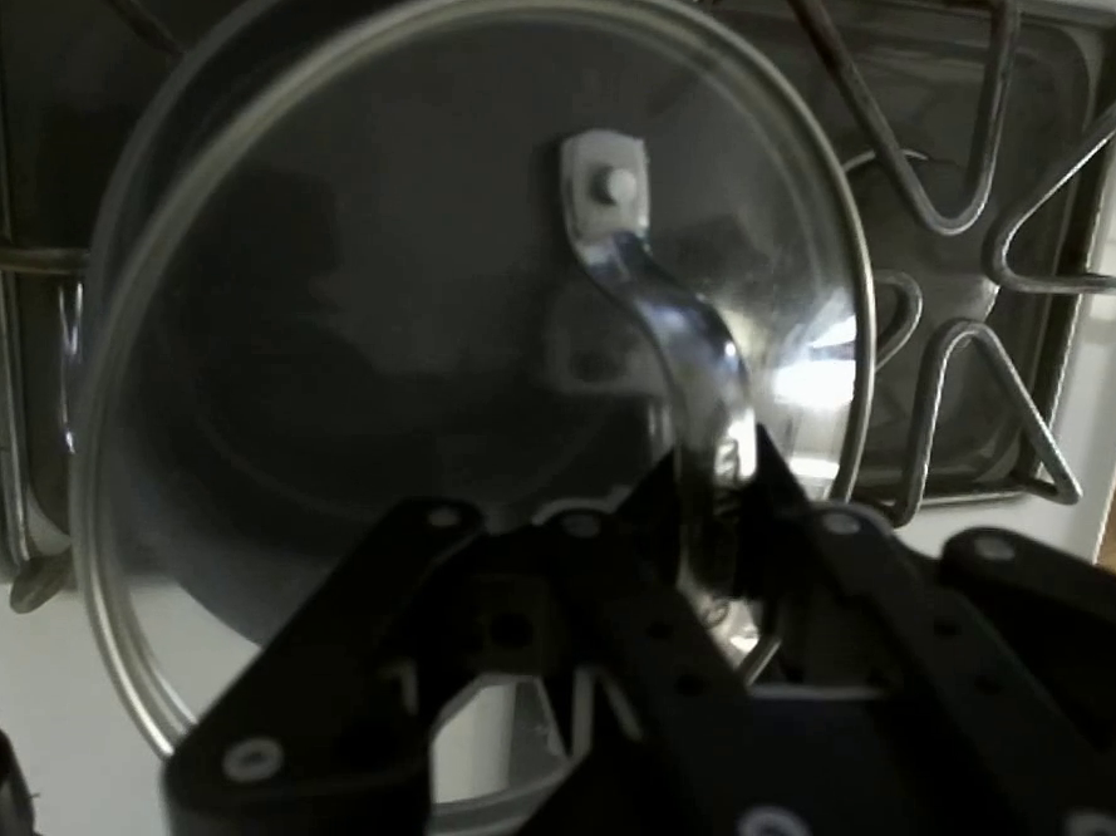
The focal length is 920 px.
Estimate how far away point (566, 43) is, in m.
0.164
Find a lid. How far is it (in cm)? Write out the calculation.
Position in the image: (373, 348)
Edge pixels: (88, 386), (844, 186)
Apparent span = sqrt((844 - 88)^2 + (386 - 186)^2) = 782 px
Actual span ≈ 15.0 cm
Distance = focal length * actual span / apparent span = 920 * 15.0 / 782 = 17.6 cm
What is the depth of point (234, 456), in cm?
16.3
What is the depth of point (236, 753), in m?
0.084
